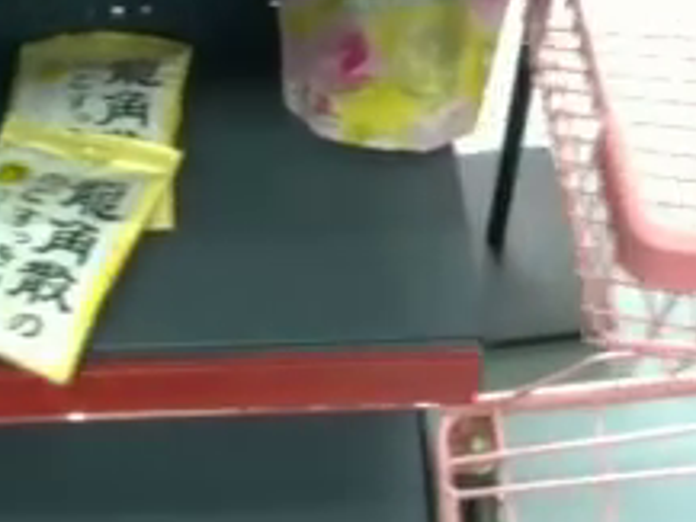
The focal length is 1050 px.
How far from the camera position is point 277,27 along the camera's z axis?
2.751 ft

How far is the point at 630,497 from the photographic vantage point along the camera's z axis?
3.761 feet

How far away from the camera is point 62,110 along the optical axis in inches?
30.02

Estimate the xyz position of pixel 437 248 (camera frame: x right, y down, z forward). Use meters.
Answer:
(0.060, -0.009, 0.730)

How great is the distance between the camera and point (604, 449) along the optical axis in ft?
3.879

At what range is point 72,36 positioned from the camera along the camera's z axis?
817mm

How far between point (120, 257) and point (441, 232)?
8.61 inches

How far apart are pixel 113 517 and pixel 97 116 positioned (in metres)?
0.444

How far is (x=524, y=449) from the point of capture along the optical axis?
1146 millimetres

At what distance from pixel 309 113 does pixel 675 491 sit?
0.633 metres

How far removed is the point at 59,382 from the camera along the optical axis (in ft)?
2.086

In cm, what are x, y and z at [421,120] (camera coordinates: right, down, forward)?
(5.2, -10.0, 75.7)

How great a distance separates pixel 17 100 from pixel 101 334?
211 millimetres

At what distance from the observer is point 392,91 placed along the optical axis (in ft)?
2.444

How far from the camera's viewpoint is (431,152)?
2.561ft

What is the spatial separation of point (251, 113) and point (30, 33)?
197 mm

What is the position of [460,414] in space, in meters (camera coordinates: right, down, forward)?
(0.112, 0.154, 1.096)

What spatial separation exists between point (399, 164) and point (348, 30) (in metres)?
0.107
